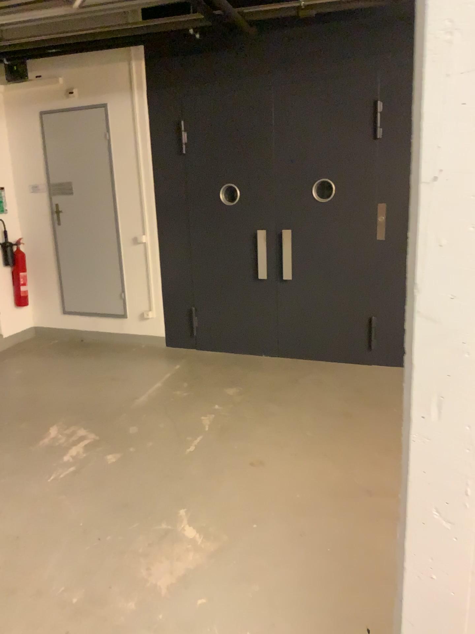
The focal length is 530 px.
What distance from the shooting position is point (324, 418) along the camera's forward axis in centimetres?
369

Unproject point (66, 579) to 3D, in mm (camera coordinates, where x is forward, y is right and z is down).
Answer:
(2201, -705, 1119)

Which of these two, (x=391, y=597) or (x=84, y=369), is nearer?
(x=391, y=597)

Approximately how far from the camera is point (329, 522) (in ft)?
8.26

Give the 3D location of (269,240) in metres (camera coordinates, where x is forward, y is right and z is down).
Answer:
(4.86, 0.30, -0.64)

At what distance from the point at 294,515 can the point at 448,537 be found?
195 cm

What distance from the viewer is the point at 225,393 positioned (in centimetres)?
422

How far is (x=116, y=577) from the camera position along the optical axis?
2.20 m

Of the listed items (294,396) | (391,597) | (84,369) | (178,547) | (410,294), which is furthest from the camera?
(84,369)

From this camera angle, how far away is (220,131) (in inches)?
189

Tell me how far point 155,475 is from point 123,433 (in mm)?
642

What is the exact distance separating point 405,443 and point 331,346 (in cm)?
412

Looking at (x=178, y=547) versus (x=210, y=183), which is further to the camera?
(x=210, y=183)

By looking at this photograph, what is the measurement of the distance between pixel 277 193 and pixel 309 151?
45 centimetres

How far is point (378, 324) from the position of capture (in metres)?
4.66

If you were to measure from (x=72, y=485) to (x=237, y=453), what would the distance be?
97cm

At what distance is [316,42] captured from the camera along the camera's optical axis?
14.3 ft

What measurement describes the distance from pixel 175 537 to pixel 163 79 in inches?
160

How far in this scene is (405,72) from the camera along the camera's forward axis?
4195 millimetres

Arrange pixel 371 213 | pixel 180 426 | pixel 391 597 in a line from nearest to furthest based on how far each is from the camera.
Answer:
pixel 391 597, pixel 180 426, pixel 371 213

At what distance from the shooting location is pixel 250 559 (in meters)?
2.28

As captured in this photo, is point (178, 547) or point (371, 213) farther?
point (371, 213)

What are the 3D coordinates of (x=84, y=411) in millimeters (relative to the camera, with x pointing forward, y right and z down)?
(3939, -1133, 751)
